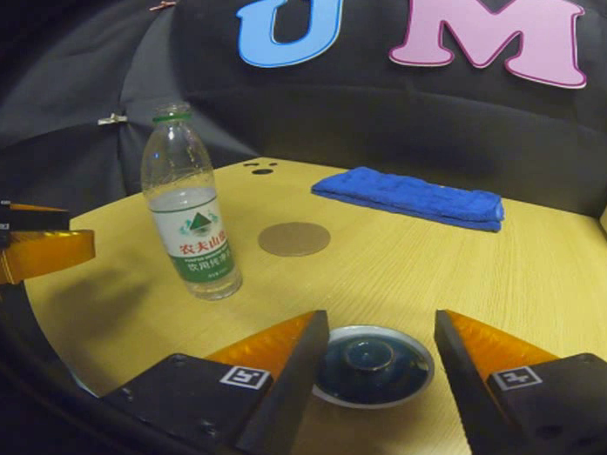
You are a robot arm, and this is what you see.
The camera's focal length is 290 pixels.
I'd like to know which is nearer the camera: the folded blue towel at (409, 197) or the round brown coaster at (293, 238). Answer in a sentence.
The round brown coaster is closer to the camera.
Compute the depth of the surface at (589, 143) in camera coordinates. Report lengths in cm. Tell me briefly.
Maybe 30.6 centimetres.
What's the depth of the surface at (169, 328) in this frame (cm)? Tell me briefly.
25.4 centimetres or so.
